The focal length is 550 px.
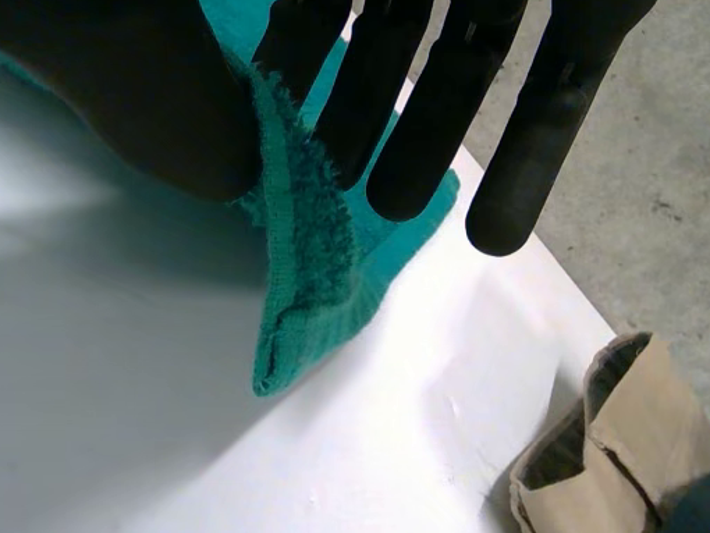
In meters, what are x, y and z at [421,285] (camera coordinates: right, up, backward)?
(0.034, -0.010, -0.285)

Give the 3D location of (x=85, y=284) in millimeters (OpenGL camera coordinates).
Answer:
(-71, -5, -142)

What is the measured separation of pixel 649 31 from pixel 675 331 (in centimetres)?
28.2

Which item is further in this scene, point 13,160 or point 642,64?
point 642,64

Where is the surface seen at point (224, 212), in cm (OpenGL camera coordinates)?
(-4.9, 2.0, -20.2)

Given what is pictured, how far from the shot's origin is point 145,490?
12.3 cm

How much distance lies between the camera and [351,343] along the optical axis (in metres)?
0.213

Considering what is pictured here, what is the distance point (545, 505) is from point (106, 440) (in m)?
0.140

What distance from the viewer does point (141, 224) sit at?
0.552 ft

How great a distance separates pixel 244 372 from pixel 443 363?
0.117m

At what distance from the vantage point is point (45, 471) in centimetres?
11.0

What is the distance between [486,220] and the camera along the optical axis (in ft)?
0.392

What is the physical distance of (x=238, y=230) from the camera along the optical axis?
202 millimetres

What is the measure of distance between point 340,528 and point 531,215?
0.102 metres

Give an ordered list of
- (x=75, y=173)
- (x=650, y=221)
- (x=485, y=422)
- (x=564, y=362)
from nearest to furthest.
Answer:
(x=75, y=173) → (x=485, y=422) → (x=564, y=362) → (x=650, y=221)

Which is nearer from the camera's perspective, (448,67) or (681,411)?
(448,67)

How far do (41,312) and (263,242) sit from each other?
9.2 cm

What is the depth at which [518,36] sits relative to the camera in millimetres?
527

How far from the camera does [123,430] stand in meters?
0.127

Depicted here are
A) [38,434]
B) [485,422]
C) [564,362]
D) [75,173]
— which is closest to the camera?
[38,434]

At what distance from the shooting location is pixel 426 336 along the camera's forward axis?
25.8 cm

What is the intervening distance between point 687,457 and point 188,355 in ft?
0.739

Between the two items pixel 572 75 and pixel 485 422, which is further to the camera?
pixel 485 422
